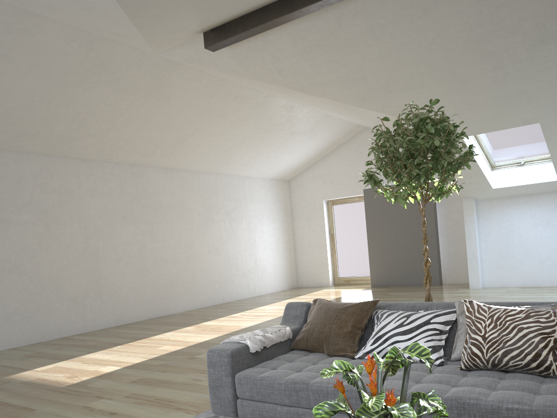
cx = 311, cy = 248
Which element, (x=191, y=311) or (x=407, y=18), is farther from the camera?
(x=191, y=311)

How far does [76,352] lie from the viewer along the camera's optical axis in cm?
601

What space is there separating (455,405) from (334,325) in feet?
3.57

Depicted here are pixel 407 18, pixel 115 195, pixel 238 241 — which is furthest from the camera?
pixel 238 241

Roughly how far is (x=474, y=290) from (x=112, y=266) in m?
6.37

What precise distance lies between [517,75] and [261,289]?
287 inches

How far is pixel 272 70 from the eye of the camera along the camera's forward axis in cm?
621

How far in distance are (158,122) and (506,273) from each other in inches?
262

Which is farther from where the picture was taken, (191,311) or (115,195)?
(191,311)

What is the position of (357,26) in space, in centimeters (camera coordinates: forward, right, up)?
(531, 50, 245)

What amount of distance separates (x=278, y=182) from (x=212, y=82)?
501cm

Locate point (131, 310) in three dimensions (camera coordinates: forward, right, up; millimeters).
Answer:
(8356, -3125, -1062)

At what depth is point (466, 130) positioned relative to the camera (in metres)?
6.96

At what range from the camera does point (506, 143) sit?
25.8 feet

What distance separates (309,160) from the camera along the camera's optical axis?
1176cm

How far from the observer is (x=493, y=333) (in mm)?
2353

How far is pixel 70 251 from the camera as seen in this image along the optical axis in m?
7.51

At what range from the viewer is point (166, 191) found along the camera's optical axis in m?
9.17

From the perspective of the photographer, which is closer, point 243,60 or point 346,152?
point 243,60

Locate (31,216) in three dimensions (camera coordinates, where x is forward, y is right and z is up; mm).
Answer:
(7064, -4098, 471)

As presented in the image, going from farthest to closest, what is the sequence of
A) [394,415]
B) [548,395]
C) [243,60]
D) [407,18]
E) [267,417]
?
[243,60]
[407,18]
[267,417]
[548,395]
[394,415]

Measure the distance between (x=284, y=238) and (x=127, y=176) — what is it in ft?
15.2

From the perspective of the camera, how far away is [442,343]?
2.66 m
